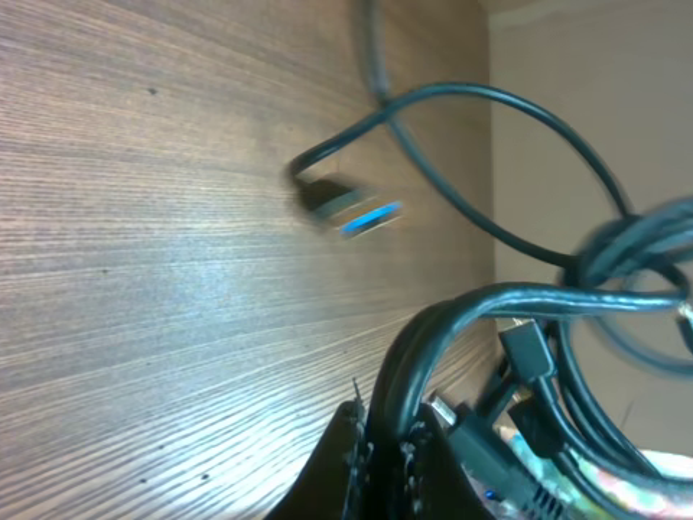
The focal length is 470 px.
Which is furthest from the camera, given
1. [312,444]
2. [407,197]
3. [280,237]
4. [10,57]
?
[407,197]

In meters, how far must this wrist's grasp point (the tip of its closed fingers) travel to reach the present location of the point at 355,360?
0.439

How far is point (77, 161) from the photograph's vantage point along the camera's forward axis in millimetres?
300

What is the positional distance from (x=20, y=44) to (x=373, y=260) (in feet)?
1.216

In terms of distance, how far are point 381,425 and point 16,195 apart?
0.277 meters

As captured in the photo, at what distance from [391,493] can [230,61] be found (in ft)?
1.259

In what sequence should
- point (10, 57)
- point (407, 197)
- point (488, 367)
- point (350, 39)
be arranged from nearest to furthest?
1. point (10, 57)
2. point (350, 39)
3. point (407, 197)
4. point (488, 367)

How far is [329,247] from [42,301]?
10.32 inches

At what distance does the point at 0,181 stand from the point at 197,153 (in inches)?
5.03

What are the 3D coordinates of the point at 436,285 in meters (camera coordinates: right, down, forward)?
(0.134, 0.037, 0.681)

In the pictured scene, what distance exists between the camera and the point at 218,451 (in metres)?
0.383

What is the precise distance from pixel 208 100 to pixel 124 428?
0.245 m

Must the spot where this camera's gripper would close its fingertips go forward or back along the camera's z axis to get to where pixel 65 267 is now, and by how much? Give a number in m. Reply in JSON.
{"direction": "forward", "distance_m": 0.200}

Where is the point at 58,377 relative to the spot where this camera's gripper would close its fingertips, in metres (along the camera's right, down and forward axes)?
(-0.178, 0.036, 0.197)

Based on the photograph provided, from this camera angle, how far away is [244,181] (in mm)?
402

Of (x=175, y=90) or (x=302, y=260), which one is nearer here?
(x=175, y=90)

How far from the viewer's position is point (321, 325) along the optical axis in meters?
0.481

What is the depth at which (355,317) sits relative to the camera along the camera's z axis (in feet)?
1.725

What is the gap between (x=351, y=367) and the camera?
1.712ft

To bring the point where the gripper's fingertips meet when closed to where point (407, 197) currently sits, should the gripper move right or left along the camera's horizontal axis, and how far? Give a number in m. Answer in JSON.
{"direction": "right", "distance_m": 0.075}

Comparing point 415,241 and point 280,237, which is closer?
point 280,237

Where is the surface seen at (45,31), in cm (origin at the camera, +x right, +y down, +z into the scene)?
(-17.4, -13.3, 28.6)

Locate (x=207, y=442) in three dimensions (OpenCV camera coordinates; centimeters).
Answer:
(-10.8, 14.3, 37.5)

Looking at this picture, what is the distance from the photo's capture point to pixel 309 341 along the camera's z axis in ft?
1.533

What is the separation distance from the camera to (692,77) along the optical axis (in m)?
0.666

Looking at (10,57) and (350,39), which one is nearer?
(10,57)

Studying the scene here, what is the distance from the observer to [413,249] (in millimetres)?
629
